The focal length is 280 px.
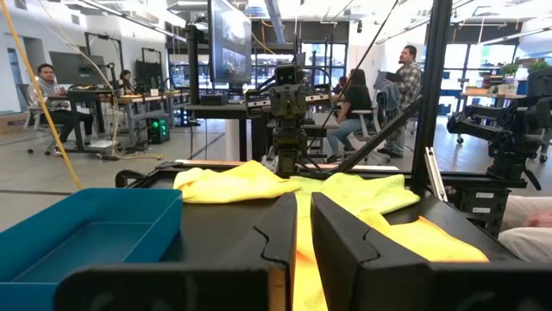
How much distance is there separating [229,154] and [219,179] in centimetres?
163.5

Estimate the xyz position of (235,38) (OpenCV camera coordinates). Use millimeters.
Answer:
(-242, -684, 1590)

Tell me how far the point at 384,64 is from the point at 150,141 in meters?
4.543

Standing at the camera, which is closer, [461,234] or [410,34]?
[461,234]

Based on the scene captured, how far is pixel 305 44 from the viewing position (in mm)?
5543

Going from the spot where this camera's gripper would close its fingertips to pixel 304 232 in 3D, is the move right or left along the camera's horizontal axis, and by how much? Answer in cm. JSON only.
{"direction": "right", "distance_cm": 3.5}

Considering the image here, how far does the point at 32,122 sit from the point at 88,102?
1.125m

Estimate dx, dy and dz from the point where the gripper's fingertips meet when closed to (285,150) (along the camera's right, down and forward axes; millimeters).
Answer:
(9, -40, 666)

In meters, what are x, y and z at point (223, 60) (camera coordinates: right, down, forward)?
(-0.281, -0.502, 1.439)

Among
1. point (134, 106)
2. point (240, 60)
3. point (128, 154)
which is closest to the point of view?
point (240, 60)

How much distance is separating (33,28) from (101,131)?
2.133 meters

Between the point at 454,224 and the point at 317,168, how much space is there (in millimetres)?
368

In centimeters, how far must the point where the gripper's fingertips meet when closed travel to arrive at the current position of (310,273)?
31.6

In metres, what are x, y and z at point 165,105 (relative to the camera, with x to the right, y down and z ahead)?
(-2.288, -1.062, 5.637)

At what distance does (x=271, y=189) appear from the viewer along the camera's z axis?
0.643 m

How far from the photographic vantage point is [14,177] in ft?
10.661

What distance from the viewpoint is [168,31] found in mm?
5714

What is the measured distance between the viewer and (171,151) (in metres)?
4.374

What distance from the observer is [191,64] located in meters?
1.427

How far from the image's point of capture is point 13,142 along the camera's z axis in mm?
4736

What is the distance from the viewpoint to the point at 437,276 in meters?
0.035

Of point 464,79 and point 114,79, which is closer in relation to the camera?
point 114,79

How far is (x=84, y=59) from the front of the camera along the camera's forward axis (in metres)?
4.147

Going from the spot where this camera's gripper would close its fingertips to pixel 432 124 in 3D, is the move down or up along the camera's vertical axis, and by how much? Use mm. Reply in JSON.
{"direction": "up", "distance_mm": 106}

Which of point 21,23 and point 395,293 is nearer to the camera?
point 395,293

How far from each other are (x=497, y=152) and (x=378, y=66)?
492.2 cm

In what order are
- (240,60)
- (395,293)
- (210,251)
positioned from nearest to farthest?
(395,293) < (210,251) < (240,60)
